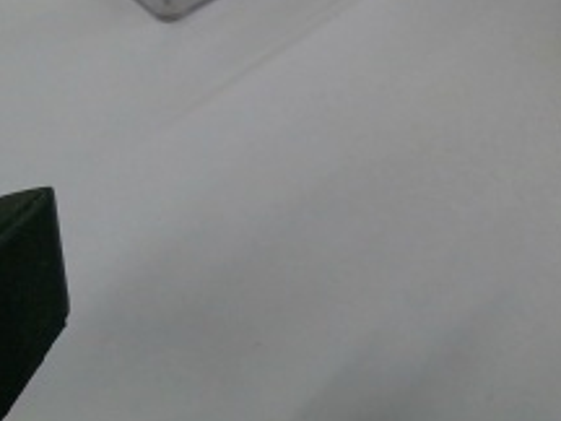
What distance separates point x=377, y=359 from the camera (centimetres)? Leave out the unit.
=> 15.7
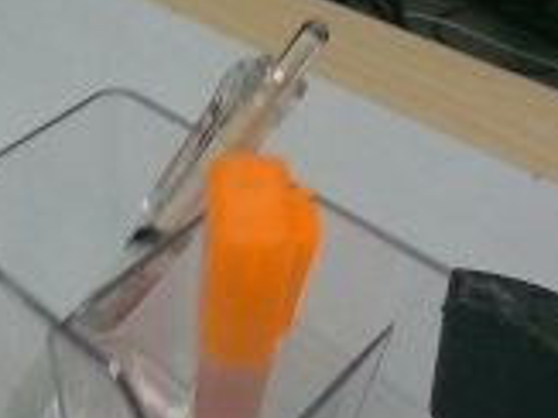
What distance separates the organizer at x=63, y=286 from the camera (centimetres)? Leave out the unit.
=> 19.4
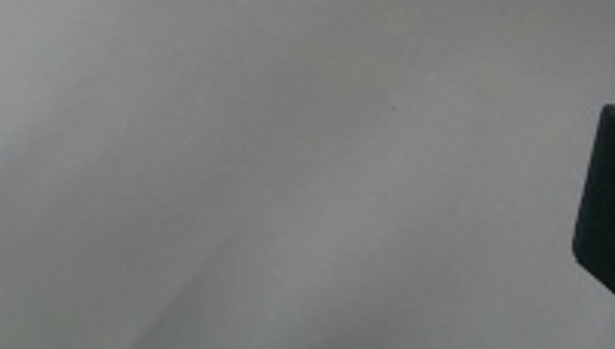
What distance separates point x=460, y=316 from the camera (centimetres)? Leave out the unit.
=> 14.7
